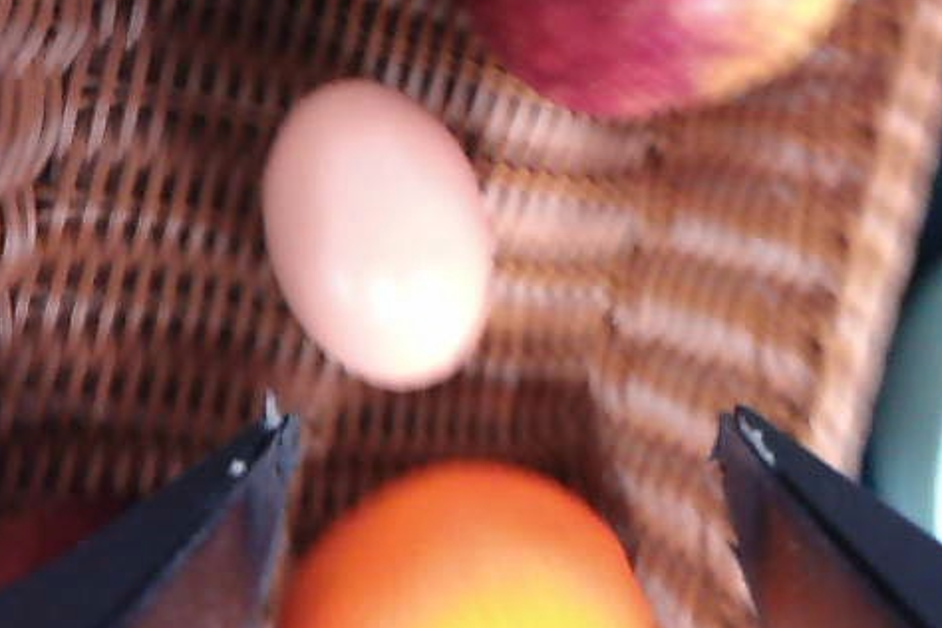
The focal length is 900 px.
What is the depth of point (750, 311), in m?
0.198
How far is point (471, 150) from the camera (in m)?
0.209
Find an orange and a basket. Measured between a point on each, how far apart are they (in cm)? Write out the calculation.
Orange: pixel (471, 581), depth ≈ 16.3 cm
Basket: pixel (90, 44), depth ≈ 18.1 cm
Offset in the image plane ≈ 12.6 cm
Depth offset = 18.1 − 16.3 = 1.8 cm
Straight-line distance = √(offset in the image plane² + depth offset²) = √(12.6² + 1.8²) = 12.7 cm
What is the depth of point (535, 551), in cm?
17.0
